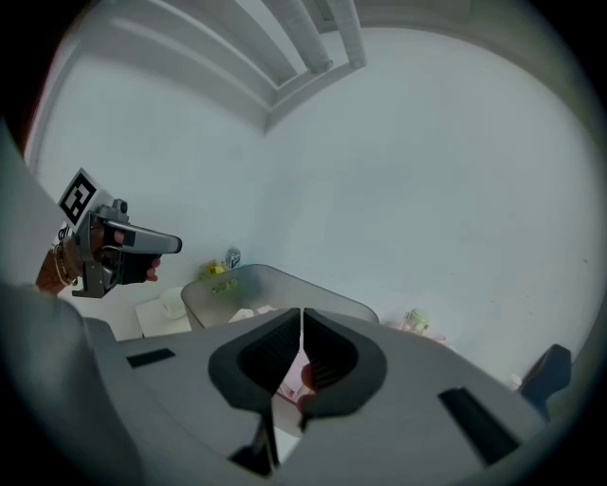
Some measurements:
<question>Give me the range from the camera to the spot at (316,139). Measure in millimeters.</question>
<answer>approximately 589 millimeters</answer>
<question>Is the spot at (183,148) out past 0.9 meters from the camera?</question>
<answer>no</answer>
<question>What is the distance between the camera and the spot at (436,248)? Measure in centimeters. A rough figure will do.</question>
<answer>approximately 43 centimeters</answer>
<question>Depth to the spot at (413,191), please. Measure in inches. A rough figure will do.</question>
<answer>approximately 18 inches</answer>
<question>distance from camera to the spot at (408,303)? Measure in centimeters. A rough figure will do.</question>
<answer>approximately 48 centimeters</answer>
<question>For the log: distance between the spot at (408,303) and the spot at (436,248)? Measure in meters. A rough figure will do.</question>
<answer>approximately 0.25 meters</answer>
